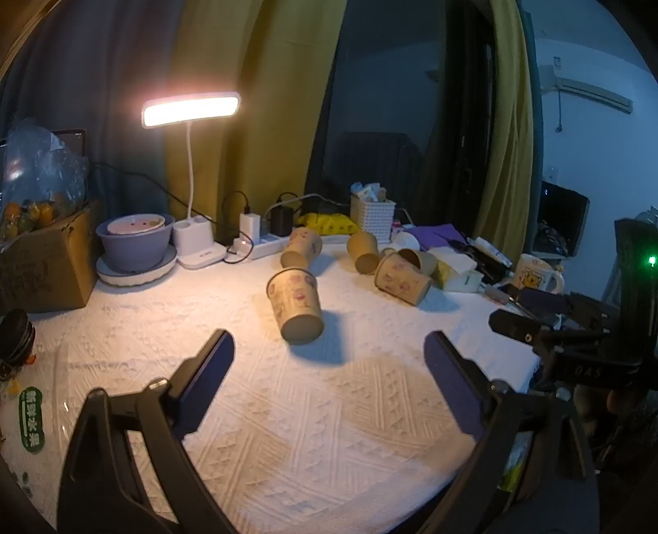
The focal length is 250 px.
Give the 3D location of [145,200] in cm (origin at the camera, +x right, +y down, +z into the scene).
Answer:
(-37.2, -13.6, 40.9)

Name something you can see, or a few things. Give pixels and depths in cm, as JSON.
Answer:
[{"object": "lit desk lamp", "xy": [191, 109], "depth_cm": 27.1}, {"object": "plate", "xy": [137, 277], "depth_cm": 32.8}, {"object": "white tablecloth", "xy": [309, 410], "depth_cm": 21.1}]

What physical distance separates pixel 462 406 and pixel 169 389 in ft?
0.33

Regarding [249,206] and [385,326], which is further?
[249,206]

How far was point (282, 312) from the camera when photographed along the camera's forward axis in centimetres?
28.6

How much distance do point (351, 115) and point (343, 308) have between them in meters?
0.61

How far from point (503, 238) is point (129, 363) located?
4.465ft

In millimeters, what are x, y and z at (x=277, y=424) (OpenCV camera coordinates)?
(-44, 142, 192)

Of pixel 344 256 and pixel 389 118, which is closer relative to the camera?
pixel 344 256

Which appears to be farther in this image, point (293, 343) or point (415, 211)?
point (415, 211)

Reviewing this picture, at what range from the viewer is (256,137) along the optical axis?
473 millimetres

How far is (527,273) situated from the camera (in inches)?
17.43

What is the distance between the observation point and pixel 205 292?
14.53 inches

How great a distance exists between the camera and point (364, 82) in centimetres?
65.7

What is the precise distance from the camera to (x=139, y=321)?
0.27 meters

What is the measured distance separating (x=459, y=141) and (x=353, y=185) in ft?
2.45

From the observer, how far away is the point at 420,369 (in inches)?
10.81

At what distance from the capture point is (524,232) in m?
0.94
